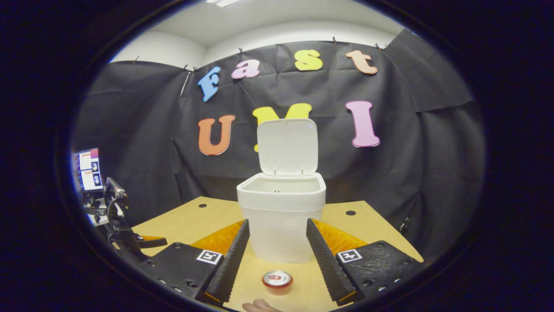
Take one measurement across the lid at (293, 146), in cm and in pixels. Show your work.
Real size ≈ 19.6 cm
Opposite edges: (258, 148), (317, 145)
Size in pixels = √((317 - 258)² + (148 - 145)²) = 59 px
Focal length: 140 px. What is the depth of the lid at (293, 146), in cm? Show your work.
Depth = focal length · real size / size in pixels = 140 · 19.6 / 59 = 46.5 cm
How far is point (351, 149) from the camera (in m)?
0.685
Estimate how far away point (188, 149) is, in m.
0.907
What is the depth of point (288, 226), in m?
0.274
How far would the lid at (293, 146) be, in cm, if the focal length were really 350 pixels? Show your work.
Depth = focal length · real size / size in pixels = 350 · 19.6 / 59 = 116.3 cm
